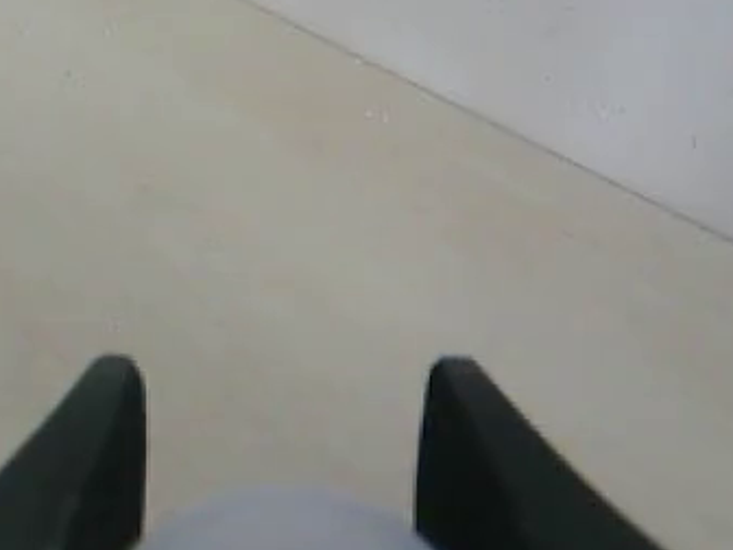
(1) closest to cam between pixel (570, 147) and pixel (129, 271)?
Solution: pixel (129, 271)
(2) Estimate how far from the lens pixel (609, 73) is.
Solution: about 59.4 cm
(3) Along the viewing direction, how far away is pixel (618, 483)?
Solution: about 46.3 cm
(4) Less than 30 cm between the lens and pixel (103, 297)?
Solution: no
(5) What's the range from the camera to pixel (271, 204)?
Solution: about 58.9 cm
